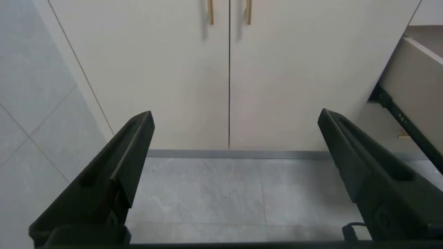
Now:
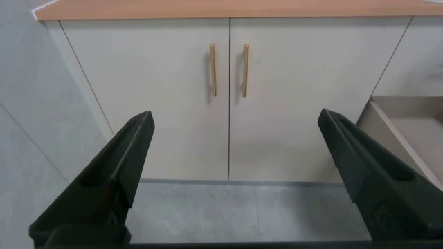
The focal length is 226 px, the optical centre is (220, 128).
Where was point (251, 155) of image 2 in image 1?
[255, 114]
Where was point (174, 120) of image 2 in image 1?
[162, 65]
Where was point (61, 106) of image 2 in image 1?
[16, 34]
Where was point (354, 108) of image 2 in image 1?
[381, 45]
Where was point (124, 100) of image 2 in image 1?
[101, 38]
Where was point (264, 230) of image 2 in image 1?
[271, 206]
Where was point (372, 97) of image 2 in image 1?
[405, 33]
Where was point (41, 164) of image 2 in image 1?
out of view
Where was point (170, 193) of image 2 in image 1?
[162, 167]
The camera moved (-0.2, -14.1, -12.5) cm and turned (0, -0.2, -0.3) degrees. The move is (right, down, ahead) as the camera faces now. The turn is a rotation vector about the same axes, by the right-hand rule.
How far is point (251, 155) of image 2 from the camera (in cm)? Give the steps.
Same point in image 1: (255, 114)
Lens distortion: small
Without the rotation = (255, 114) rotated by (0, 0.2, 0.3) degrees = (256, 114)
Shift in y = 114 - 155 = -41 px
Pixels from centre = 114 - 128 = -14 px
Depth = (focal length * move down - pixels from centre * move ahead) / shift = (226 * (-14.1) - (-14) * (-12.5)) / (-41) = (-3186.6 - 175) / (-41) = -3361.6 / (-41) = 82.0 cm
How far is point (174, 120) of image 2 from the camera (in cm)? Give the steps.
Same point in image 1: (162, 65)
Lens distortion: small
Without the rotation = (162, 65) rotated by (0, 0.2, 0.3) degrees = (163, 65)
Shift in y = 65 - 120 = -55 px
Pixels from centre = 65 - 128 = -63 px
Depth = (focal length * move down - pixels from centre * move ahead) / shift = (226 * (-14.1) - (-63) * (-12.5)) / (-55) = (-3186.6 - 787.5) / (-55) = -3974.1 / (-55) = 72.3 cm
